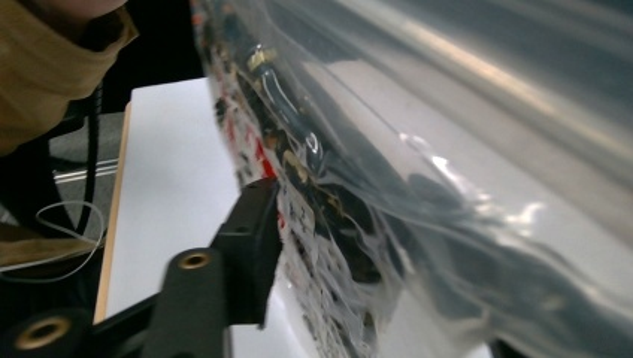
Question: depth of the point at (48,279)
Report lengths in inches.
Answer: 14.0

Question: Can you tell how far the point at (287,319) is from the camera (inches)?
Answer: 10.0

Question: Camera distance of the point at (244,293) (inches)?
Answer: 2.7

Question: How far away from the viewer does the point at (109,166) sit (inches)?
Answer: 51.6

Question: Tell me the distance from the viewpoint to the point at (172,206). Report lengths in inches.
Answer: 13.1

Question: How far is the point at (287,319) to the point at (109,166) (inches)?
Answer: 53.0

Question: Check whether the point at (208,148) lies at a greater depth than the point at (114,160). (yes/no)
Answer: No.

